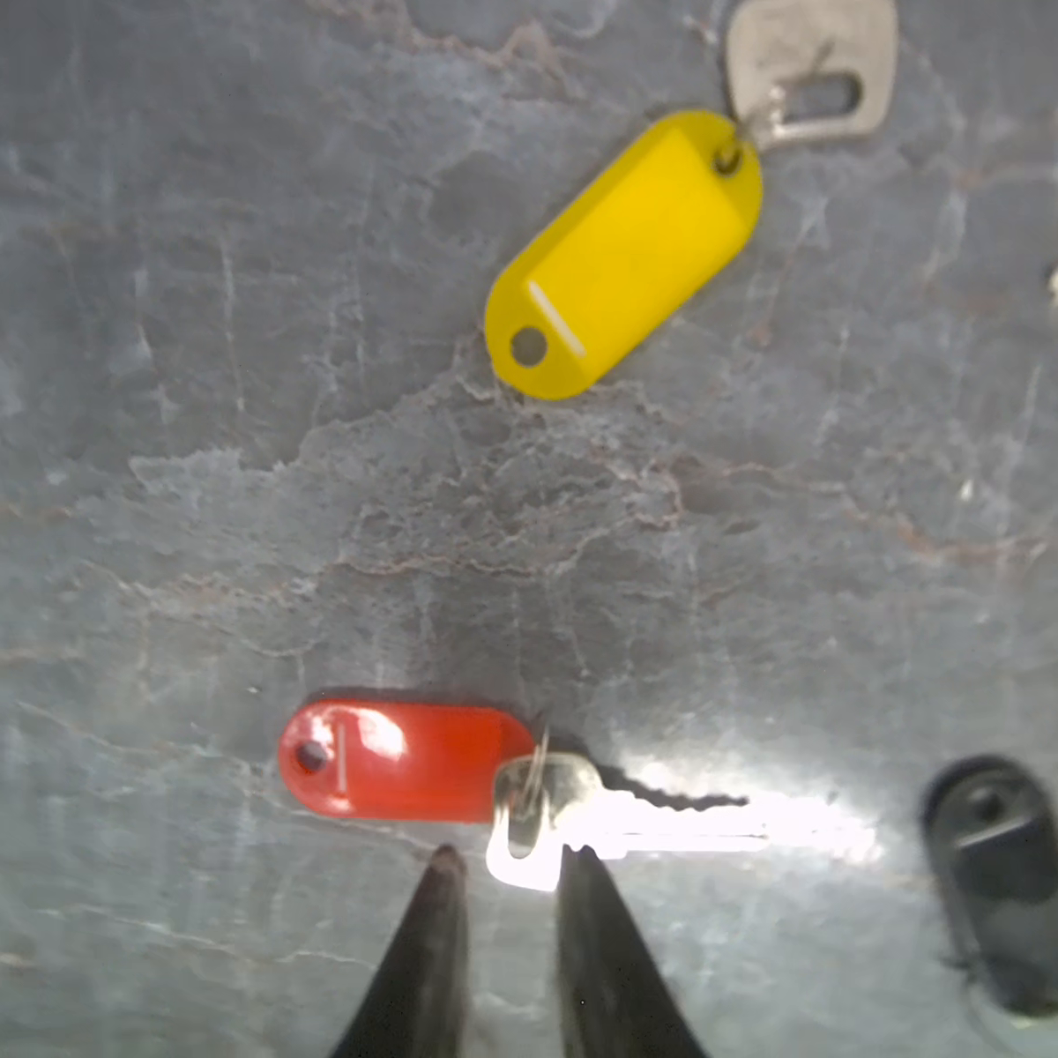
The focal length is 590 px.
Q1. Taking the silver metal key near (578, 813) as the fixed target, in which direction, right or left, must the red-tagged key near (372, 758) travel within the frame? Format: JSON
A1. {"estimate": "right"}

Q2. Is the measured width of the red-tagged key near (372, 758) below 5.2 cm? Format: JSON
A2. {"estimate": true}

